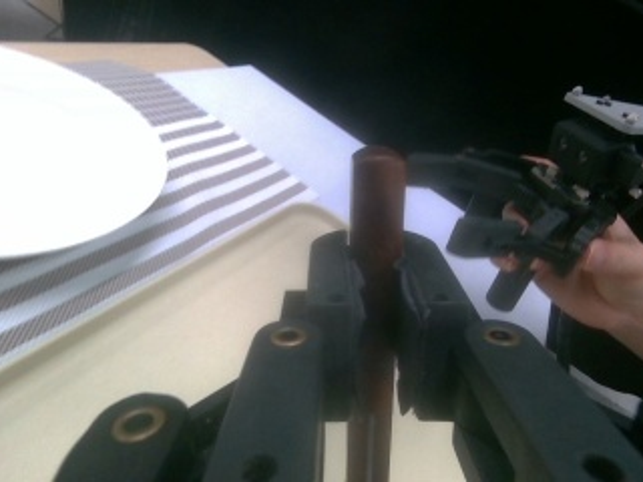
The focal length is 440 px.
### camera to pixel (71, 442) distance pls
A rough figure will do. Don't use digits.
seven inches

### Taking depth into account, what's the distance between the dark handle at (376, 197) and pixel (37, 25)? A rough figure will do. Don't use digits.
seventy-two inches

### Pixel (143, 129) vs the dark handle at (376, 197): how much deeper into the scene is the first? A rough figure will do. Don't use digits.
ten inches

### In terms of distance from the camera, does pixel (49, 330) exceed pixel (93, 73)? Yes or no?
no

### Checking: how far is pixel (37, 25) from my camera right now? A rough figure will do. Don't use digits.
fifty-eight inches

